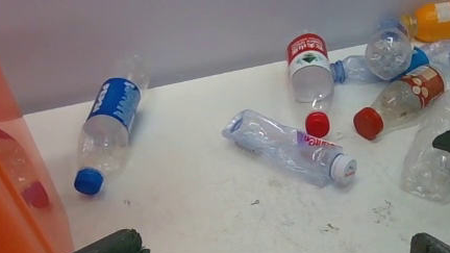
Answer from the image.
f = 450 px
**Question:** If a sheet were pulled sideways across the picture so it covered the white cap at pixel (343, 168) before the blue-capped bottle at pixel (103, 141), which side would it come from, right or left?
**Answer:** Right.

**Question:** If something struck the red-labelled bottle at pixel (410, 94) on its right as seen in the photo, would the red-labelled bottle at pixel (410, 94) move toward the edge or the middle of the frame?
**Answer:** The middle.

**Question:** If this image had been mistakenly mirrored left-to-right, on which side of the blue-capped bottle at pixel (103, 141) would the white cap at pixel (343, 168) appear, left or right?
**Answer:** Left.

**Question:** Does a band rising from the image's bottom edge touch the white cap at pixel (343, 168) before it touches the red-labelled bottle at pixel (410, 94)?
**Answer:** Yes.

**Question:** What sign is the red cap at pixel (368, 120)'s horizontal offset from centre if leftward counts as positive, negative or positive?
**Answer:** Negative.

